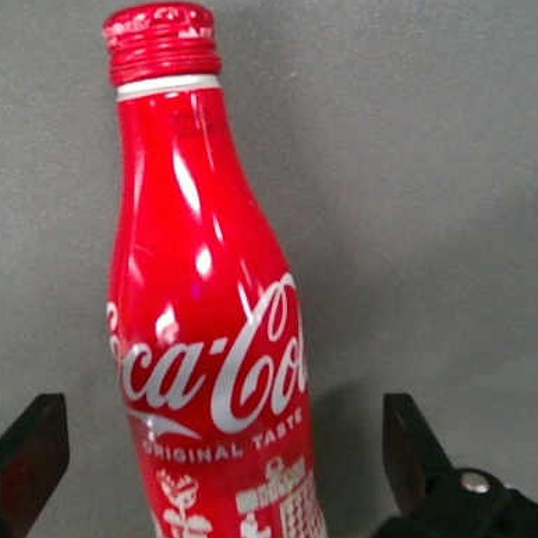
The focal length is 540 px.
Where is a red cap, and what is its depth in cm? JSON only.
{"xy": [155, 38], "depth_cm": 12.4}
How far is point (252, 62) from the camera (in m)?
0.161
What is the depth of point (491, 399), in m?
0.176
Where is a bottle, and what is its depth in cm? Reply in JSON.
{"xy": [205, 322], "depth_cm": 12.3}
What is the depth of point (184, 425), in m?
0.127
